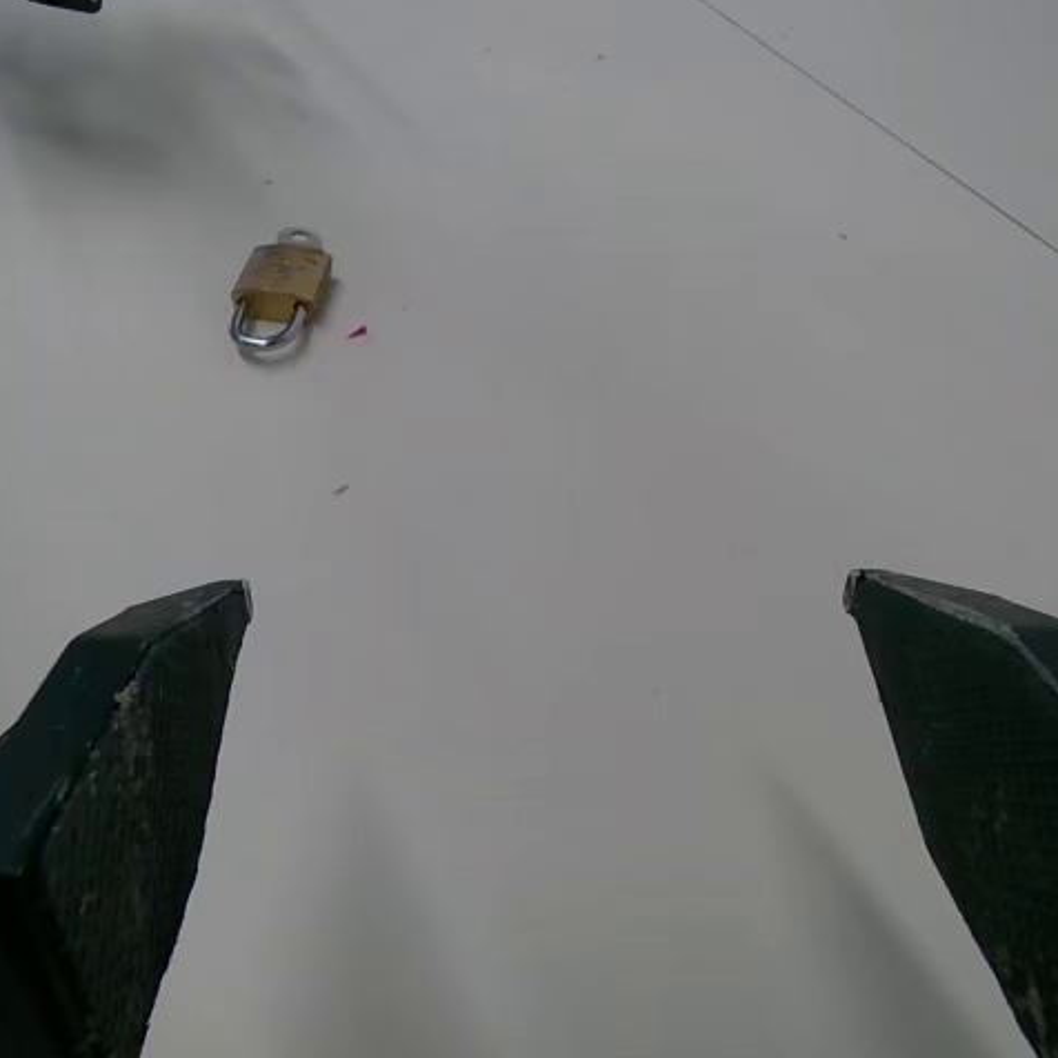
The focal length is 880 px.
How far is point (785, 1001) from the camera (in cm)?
13.3
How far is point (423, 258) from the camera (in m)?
0.25
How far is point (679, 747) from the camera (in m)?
0.16
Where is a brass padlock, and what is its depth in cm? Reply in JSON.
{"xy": [283, 285], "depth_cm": 23.5}
